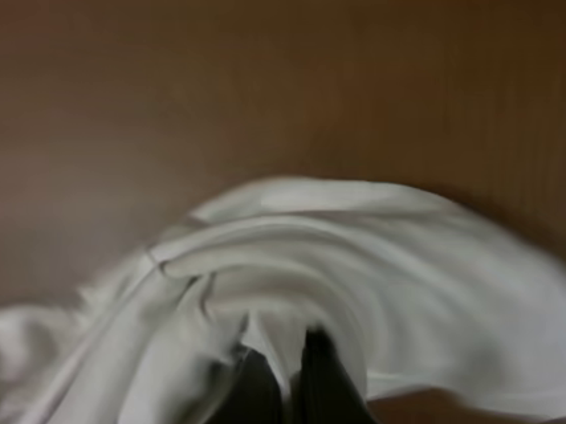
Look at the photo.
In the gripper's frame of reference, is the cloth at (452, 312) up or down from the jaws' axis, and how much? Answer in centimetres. 4.0 down
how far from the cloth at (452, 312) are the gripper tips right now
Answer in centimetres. 9.0
